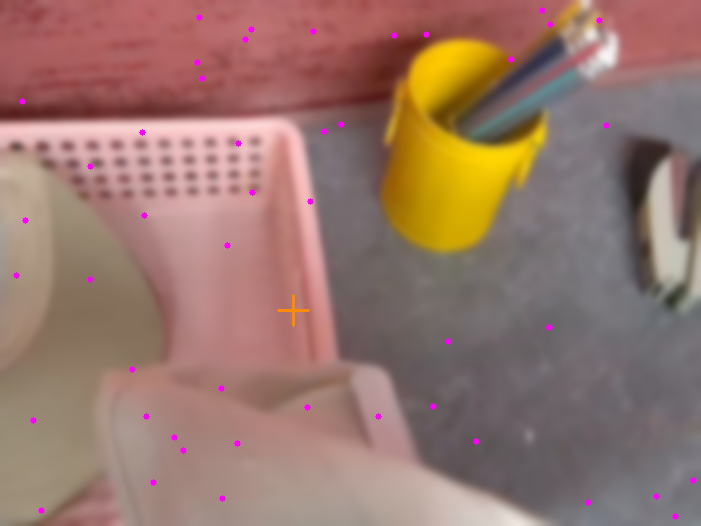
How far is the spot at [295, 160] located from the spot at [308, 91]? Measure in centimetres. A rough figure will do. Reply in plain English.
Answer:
Just about 16cm.
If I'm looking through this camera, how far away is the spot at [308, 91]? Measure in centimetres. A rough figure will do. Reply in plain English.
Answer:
Close to 58cm.
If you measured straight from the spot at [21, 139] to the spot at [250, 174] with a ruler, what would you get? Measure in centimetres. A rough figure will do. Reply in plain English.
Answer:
Estimated: 15cm.
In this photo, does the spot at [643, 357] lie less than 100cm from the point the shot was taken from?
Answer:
Yep
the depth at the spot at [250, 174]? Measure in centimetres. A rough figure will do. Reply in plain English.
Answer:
Depth: 48cm.
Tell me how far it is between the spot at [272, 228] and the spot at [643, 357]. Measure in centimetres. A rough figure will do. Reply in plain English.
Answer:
Roughly 29cm.
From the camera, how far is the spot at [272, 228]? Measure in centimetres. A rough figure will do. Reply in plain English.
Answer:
The camera is 50cm from the spot at [272, 228].
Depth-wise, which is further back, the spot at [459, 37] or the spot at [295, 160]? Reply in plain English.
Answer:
That's the spot at [459, 37].
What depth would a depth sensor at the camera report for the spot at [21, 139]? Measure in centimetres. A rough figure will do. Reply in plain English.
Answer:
I'd say 43cm.
